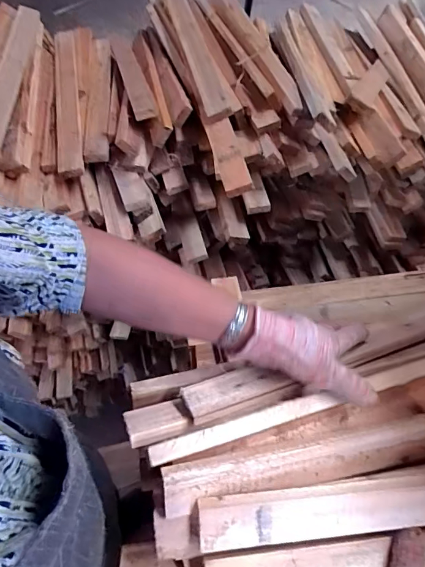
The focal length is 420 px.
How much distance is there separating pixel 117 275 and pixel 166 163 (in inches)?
16.96

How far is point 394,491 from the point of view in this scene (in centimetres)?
38.9

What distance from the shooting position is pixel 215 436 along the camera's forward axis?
0.402 m

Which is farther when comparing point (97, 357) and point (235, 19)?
point (97, 357)

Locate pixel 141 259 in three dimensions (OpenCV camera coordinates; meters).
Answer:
(-0.070, -0.023, 0.414)

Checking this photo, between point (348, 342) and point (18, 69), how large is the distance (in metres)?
0.774

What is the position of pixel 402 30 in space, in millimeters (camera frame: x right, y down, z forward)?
(442, -587, 976)

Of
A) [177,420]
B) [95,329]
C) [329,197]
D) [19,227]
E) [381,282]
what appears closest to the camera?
[19,227]

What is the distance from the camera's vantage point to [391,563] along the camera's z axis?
0.390 m

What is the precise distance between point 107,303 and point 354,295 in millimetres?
435

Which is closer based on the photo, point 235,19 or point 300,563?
point 300,563

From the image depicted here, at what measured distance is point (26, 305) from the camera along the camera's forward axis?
0.377m

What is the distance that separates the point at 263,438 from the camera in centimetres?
43.3

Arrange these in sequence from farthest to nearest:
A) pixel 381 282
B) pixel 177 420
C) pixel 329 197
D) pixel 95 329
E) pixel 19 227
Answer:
pixel 95 329 → pixel 329 197 → pixel 381 282 → pixel 177 420 → pixel 19 227

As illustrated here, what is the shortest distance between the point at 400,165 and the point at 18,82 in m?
0.740

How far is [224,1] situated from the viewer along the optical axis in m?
0.949

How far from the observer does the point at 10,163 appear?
70.3cm

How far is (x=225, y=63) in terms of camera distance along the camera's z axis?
816 mm

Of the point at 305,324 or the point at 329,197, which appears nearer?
the point at 305,324

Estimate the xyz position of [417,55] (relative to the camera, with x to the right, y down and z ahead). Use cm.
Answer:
(43.5, -48.2, 88.8)

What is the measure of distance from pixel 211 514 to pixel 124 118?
67.9 cm

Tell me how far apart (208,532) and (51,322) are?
2.454 feet

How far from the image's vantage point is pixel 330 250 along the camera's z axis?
100.9 cm
